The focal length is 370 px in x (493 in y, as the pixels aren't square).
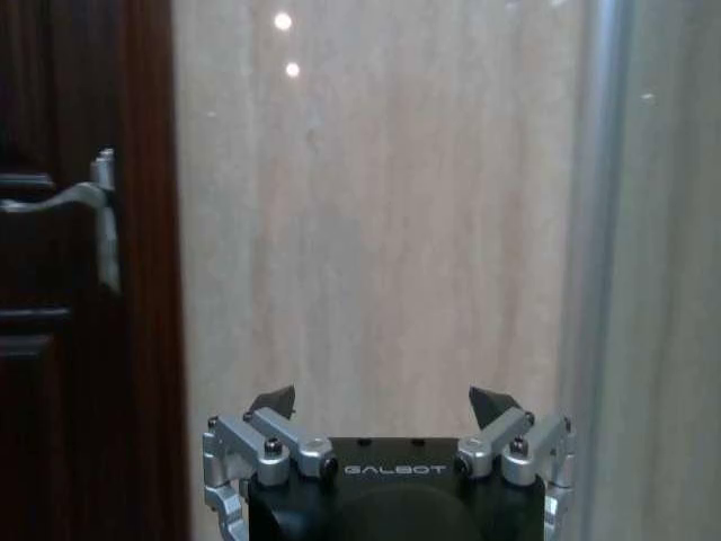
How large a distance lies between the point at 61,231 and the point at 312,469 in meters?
0.53

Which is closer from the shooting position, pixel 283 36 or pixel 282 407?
pixel 282 407

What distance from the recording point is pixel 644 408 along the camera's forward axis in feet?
1.70

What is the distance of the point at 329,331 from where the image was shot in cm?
45.0

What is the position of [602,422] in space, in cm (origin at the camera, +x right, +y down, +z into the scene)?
(31.1, 14.5, 47.5)

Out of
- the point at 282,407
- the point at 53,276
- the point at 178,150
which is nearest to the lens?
the point at 282,407

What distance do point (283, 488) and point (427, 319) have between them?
36.2cm

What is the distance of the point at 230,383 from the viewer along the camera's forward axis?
438mm

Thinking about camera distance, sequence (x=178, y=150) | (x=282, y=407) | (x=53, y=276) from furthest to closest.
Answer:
1. (x=53, y=276)
2. (x=178, y=150)
3. (x=282, y=407)

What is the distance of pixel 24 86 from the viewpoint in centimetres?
45.8

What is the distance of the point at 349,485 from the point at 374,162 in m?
0.35

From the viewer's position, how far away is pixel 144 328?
0.40 meters

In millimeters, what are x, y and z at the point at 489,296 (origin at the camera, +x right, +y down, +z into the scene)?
(164, 22, 479)

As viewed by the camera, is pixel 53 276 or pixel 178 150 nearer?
pixel 178 150

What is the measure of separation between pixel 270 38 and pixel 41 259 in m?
0.38

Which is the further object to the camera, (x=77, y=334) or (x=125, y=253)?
(x=77, y=334)

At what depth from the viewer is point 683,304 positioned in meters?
0.51

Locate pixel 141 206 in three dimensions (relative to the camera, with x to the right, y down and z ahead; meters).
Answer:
(-0.240, -0.055, 0.390)

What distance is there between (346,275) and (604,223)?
32.5cm

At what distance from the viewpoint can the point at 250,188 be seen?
42.3 cm

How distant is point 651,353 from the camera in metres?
0.51

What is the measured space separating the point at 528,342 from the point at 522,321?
24 mm

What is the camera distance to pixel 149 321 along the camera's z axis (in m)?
0.40
